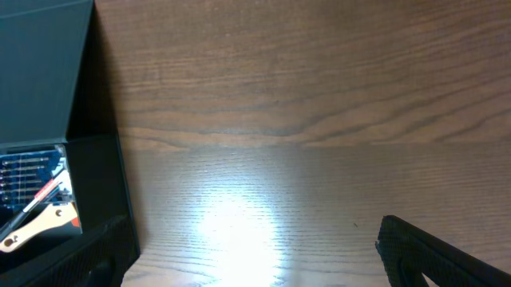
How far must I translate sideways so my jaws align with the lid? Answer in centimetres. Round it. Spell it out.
left: twenty-six centimetres
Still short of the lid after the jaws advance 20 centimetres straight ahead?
yes
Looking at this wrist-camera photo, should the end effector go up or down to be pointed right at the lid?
up
